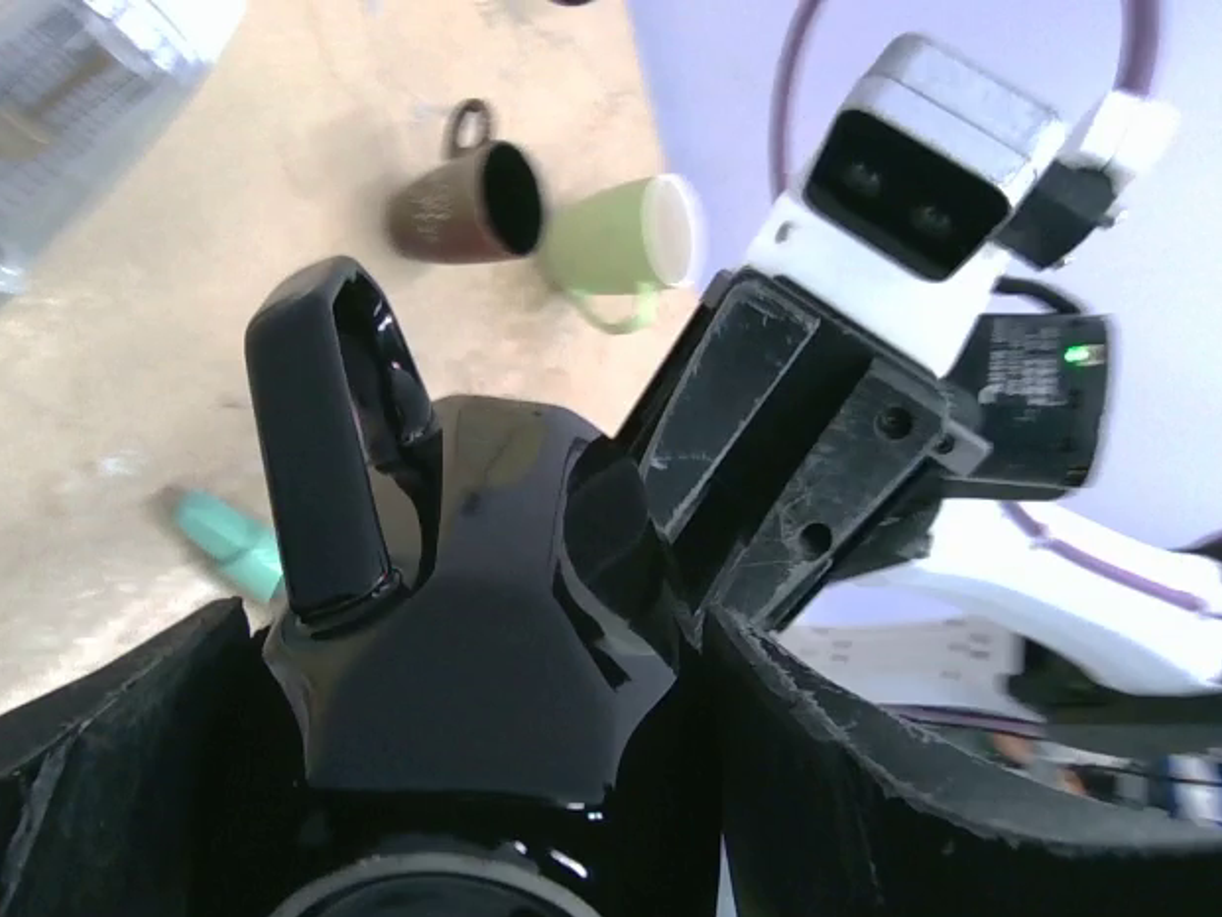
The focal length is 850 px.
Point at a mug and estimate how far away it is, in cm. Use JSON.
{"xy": [467, 215], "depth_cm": 47.4}
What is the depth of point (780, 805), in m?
0.097
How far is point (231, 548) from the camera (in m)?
0.417
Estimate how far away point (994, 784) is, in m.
0.073
